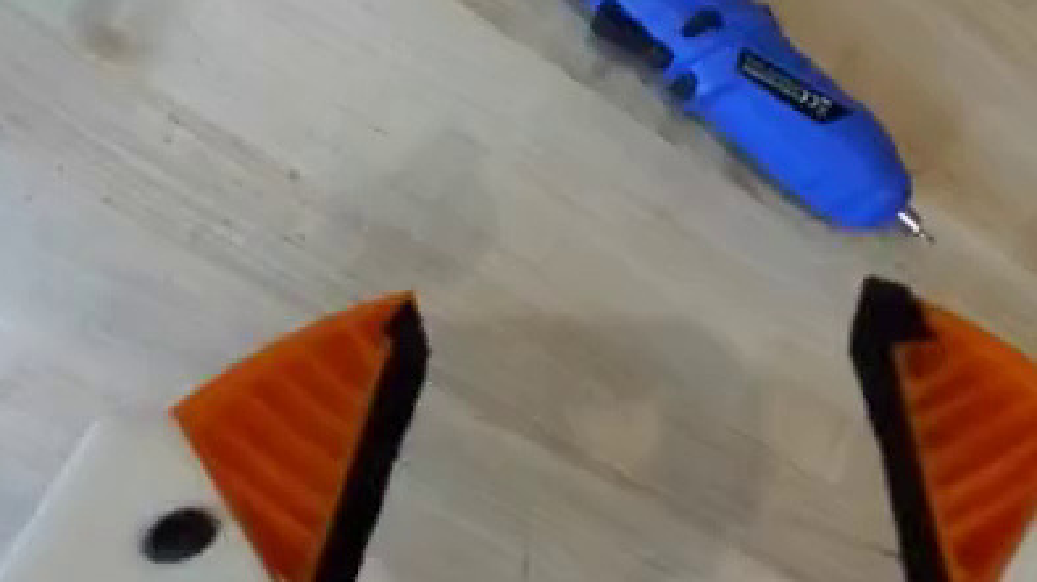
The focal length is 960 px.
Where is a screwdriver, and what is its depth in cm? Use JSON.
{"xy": [709, 40], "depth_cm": 38.6}
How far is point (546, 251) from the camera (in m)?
0.399
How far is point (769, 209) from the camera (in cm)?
43.2
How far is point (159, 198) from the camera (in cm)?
35.8
